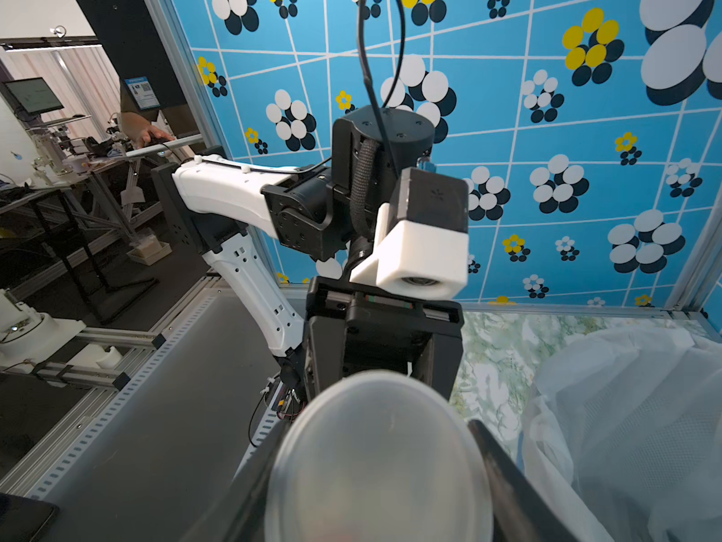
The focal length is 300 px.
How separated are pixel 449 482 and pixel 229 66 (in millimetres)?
722

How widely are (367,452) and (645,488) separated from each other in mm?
478

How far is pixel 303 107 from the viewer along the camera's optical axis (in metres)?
0.600

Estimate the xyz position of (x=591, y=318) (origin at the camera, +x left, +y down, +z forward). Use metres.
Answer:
(-0.490, 0.093, 0.631)

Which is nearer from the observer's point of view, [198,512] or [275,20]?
[198,512]

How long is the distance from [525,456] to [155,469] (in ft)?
2.055

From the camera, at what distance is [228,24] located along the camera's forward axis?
55.0 cm

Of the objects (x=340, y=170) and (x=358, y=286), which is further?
(x=340, y=170)

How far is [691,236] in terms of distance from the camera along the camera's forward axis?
562 mm

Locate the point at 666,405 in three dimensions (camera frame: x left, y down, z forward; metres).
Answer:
(-0.306, 0.126, 0.296)

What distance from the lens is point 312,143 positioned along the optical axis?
25.06 inches

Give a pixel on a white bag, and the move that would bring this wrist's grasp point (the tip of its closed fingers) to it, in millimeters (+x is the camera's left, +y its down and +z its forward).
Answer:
(644, 422), offset (-300, 102, 221)

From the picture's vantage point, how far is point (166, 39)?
1.859 feet

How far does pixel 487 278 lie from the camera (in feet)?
2.376

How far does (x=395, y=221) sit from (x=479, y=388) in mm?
534

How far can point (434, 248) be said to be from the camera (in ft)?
0.372

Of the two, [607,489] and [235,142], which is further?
[235,142]

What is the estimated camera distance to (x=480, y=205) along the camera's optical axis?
62.8 cm
